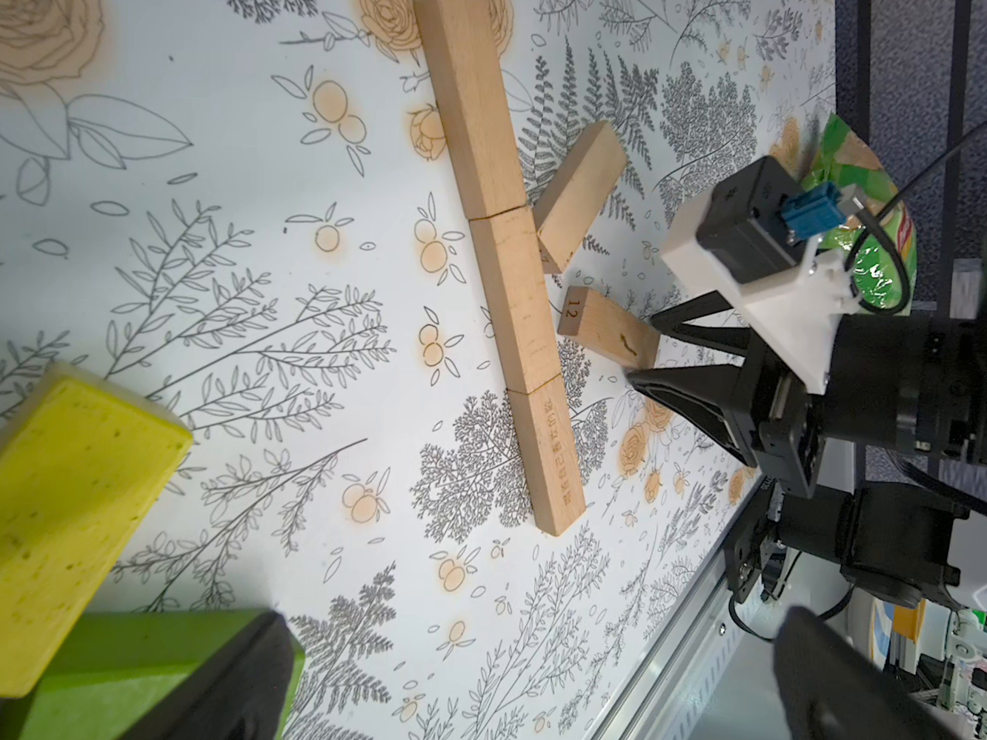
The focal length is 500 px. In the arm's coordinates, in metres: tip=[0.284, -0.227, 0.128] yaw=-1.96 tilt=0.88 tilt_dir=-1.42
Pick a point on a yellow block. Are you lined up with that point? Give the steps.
Yellow block: pixel (13, 532)
Spot straight below the gripper: (298, 494)
Error right in the picture ≈ -0.068 m
Error up in the picture ≈ 0.015 m (measured in the arm's xy plane; from this camera angle, the point appears below the landing spot)
Picture right, in the arm's axes = (cos(yaw), sin(yaw)) = (cos(-1.96), sin(-1.96)) = (-0.379, -0.925)
Picture up, in the arm's axes = (-sin(yaw), cos(yaw)) = (0.925, -0.379)
Move = error right × picture right + error up × picture up = -0.068 × (-0.379, -0.925) + 0.015 × (0.925, -0.379) = (0.040, 0.057) m
Goal = tip + move = (0.284, -0.227) + (0.040, 0.057) = (0.324, -0.170) m
Length of the move = √(0.040² + 0.057²) = 0.070 m
Lined up (within 0.02 m)? 0.070 ≥ 0.02, so no
